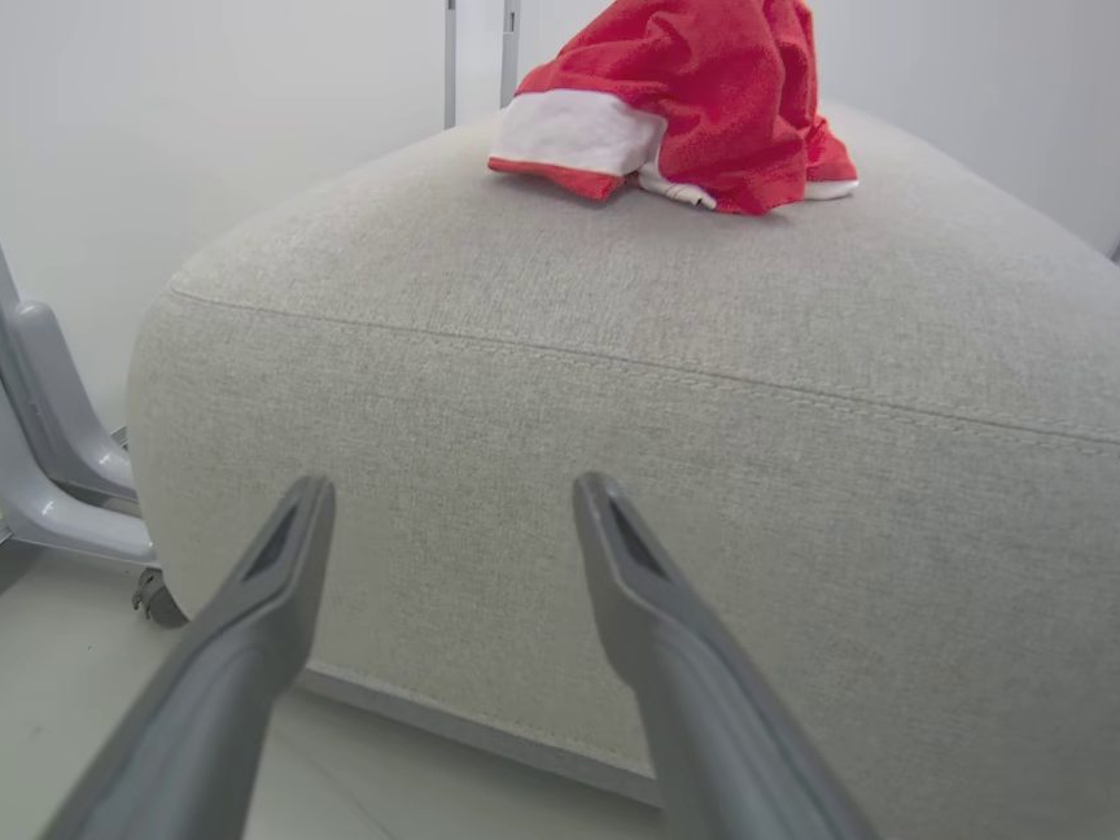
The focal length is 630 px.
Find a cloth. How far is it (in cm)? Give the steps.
Location: (670, 101)
Edges: (508, 107), (817, 107)
Span in pixels = 817 − 508 = 309 px
Physical span ≈ 15.6 cm
Depth = focal length × physical span ÷ span in pixels = 630 × 15.6 ÷ 309 = 31.8 cm
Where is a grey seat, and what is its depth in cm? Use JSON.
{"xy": [965, 477], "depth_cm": 21.8}
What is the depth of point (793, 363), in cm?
23.9
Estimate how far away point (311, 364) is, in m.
0.289
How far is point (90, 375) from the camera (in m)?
0.625
